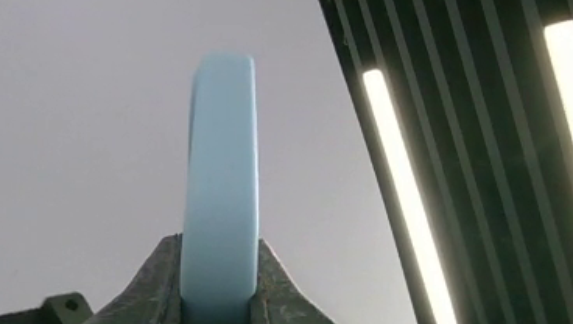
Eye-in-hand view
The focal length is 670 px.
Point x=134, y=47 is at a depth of 0.88 m.
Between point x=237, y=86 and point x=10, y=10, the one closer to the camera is point x=237, y=86.
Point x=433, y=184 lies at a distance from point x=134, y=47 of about 2.06 m.
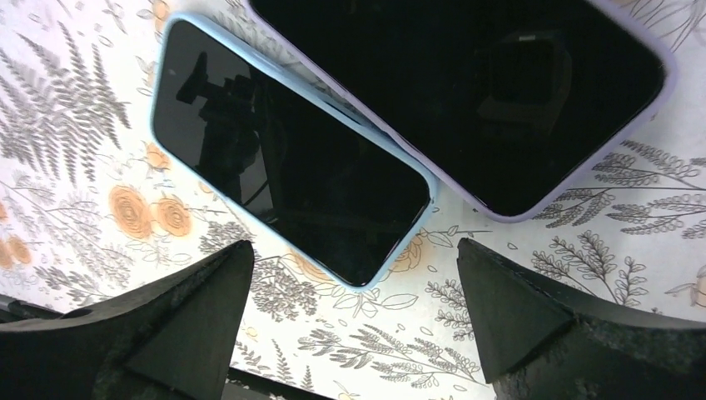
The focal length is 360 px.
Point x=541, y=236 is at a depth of 0.15 m.
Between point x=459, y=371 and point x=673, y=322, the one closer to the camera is point x=673, y=322.
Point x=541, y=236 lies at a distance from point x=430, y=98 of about 0.07 m.
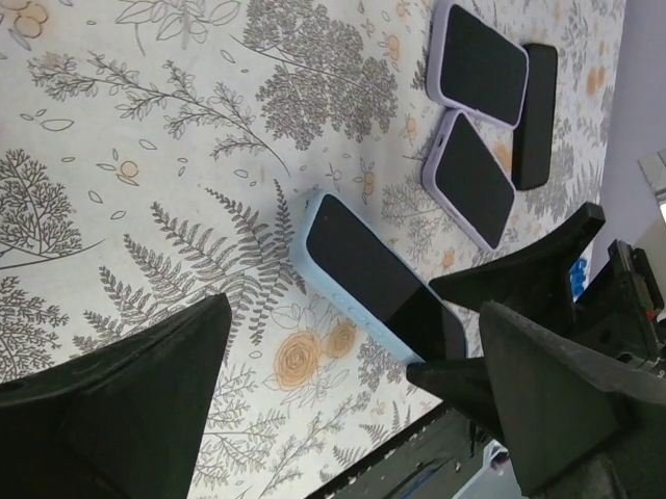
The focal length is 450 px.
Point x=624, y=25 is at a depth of 0.67 m.
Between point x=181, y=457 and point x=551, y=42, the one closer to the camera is point x=181, y=457.
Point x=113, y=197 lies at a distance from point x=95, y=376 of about 0.14 m.
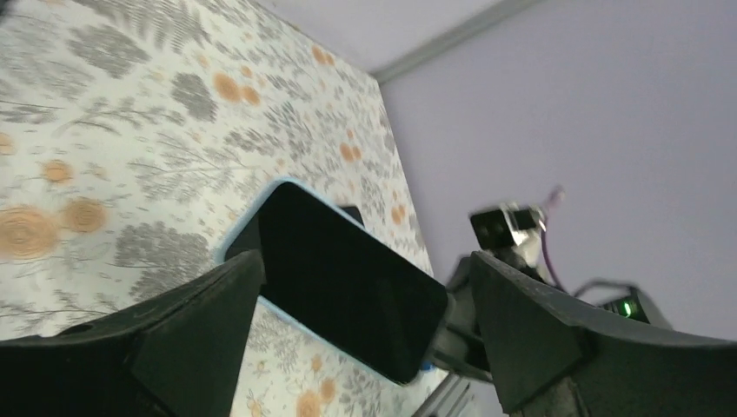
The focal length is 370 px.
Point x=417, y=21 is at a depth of 0.79 m.
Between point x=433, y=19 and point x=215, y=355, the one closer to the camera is point x=215, y=355.
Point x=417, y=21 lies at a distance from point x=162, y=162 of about 0.63 m.
